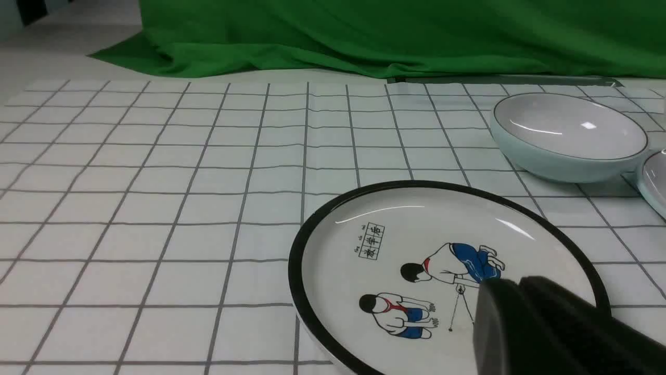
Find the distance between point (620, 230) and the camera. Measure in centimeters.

About 37.0 cm.

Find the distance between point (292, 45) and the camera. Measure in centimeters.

About 65.0 cm.

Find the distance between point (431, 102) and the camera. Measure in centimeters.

About 56.9 cm.

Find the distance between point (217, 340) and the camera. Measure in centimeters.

About 28.1 cm.

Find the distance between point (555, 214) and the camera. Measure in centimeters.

About 38.8 cm.

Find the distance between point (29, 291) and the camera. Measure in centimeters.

About 31.3 cm.

